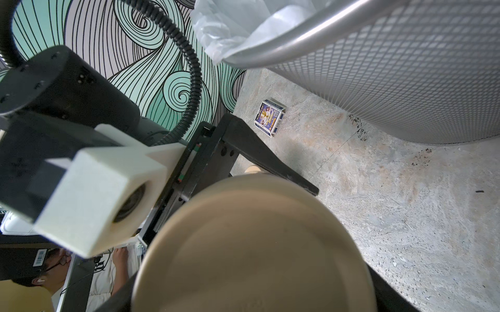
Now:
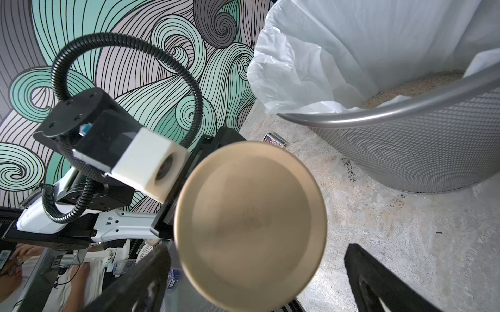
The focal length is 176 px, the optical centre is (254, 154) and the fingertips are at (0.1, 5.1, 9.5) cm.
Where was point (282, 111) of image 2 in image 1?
[226, 53]
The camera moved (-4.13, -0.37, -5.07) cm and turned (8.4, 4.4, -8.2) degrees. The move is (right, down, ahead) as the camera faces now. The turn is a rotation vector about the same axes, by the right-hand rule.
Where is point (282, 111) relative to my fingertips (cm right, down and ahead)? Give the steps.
Same point in image 1: (226, 53)
Lens distortion: small
Corrected for the turn = (226, 53) rotated by (-8.4, -4.4, 8.2) degrees = (227, 80)
Parallax in x = 227 − 282 = -55 px
Pixels from centre = 227 − 254 = -27 px
Depth = (focal length × move right − pixels from centre × move ahead) / parallax = (176 × (-4.13) − (-27) × (-5.07)) / (-55) = (-726.88 − 136.89) / (-55) = -863.77 / (-55) = 15.7 cm
Right of the camera ≈ 2.5 cm
Down from the camera ≈ -3.6 cm
From the fingertips = (right, down, depth) − fingertips = (2.5, -3.6, 15.7) − (0.1, 5.1, 9.5) = (2.4, -8.7, 6.2) cm
Would closing now pinch that exact spot? no
